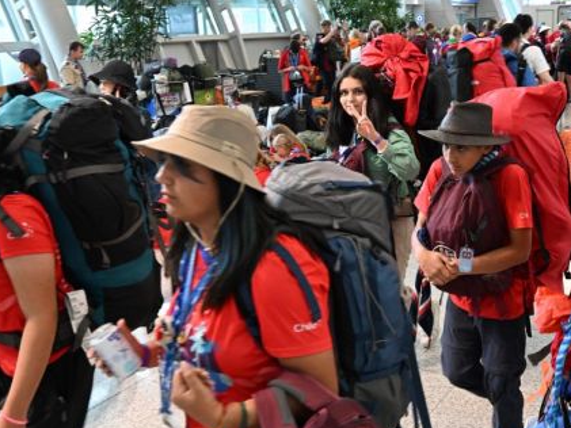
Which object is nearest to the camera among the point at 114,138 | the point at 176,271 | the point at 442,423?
the point at 176,271

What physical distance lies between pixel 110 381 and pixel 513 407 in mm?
2311

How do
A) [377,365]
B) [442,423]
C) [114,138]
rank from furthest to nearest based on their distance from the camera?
[442,423] > [114,138] > [377,365]

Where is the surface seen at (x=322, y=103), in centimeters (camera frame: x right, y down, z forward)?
(63, -186, 1127)

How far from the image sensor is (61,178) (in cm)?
198

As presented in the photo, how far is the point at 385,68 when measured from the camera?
3.58 m

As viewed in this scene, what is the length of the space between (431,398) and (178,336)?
6.98ft

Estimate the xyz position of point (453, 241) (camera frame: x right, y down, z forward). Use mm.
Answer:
(616, 102, 2398)

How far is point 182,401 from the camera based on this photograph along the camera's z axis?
1.28 meters

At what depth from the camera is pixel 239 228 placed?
1.41 metres

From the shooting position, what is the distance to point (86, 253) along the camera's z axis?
2.07 metres

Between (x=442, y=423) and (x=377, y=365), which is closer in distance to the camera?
(x=377, y=365)

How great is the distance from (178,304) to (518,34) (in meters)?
6.65

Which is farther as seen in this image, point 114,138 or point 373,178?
point 373,178

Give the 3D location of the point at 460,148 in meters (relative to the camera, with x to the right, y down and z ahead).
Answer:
(0.62, -0.23, 2.32)

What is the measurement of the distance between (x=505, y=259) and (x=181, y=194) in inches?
52.2

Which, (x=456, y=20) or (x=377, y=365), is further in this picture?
(x=456, y=20)

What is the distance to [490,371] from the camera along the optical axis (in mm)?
2481

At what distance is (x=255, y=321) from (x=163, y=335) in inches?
11.4

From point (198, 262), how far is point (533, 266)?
4.79 ft

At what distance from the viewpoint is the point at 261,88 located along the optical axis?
12.6m

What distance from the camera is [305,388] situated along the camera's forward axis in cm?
128

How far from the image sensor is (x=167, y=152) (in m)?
1.43
